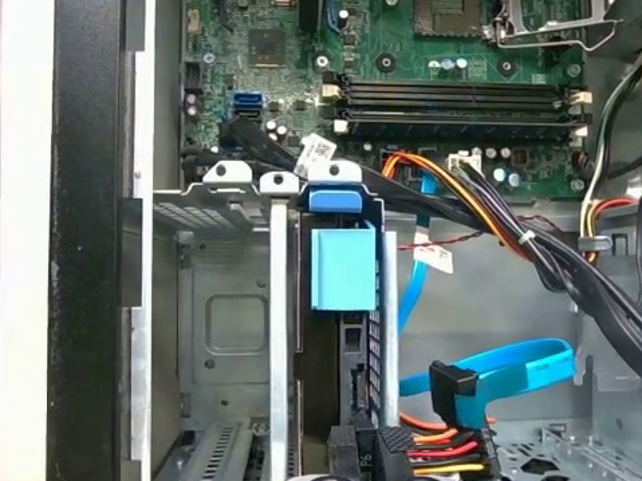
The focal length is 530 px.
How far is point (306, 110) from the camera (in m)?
0.313
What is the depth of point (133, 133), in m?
0.156
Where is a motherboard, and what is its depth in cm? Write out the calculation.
Position in the image: (350, 32)
Edges: (182, 59), (583, 59)
Apparent size = 583 - 182 = 401 px
Actual size ≈ 24.3 cm
Distance from the camera = focal length × actual size / apparent size = 530 × 24.3 / 401 = 32.1 cm
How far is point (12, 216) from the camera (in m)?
0.317
